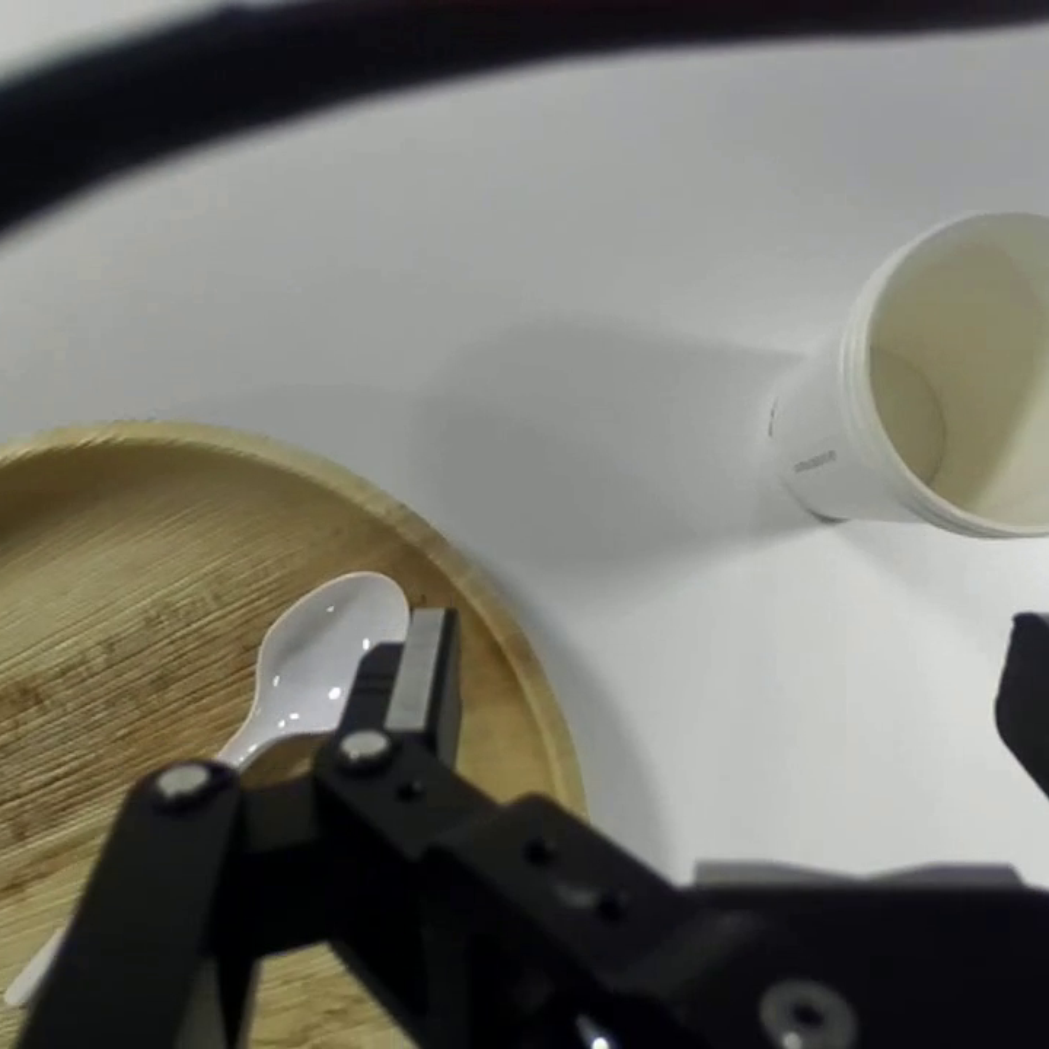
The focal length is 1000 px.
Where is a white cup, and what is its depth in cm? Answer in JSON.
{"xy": [973, 417], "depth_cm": 31.8}
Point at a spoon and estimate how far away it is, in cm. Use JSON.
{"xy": [346, 617], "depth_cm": 29.7}
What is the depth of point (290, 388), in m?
0.317
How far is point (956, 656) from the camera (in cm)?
33.0
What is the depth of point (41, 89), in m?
0.318
